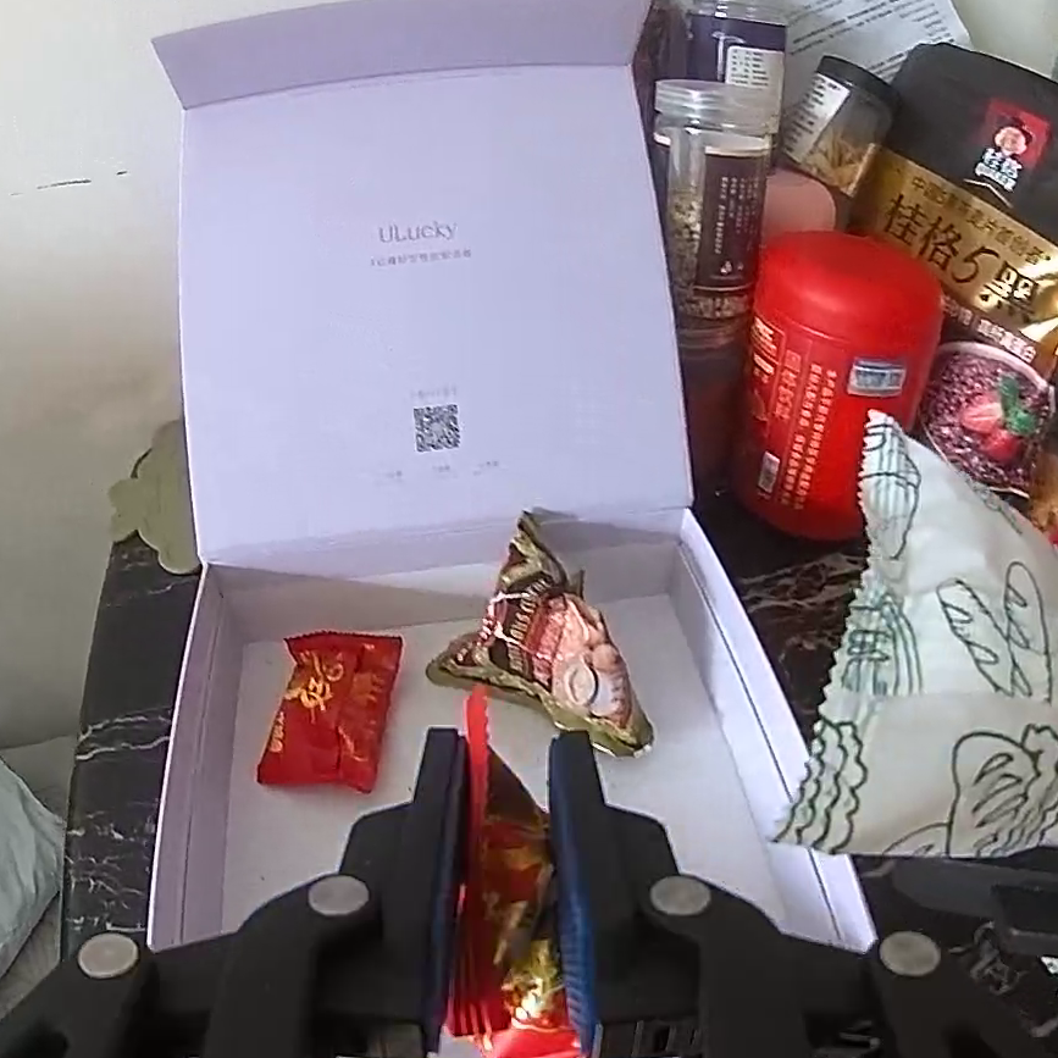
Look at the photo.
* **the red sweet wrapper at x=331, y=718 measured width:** 4.5 cm.
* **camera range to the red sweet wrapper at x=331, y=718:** 29.4 cm.
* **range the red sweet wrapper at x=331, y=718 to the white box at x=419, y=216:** 22.2 cm.
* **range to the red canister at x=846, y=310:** 31.0 cm.
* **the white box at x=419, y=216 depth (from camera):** 31.4 cm.
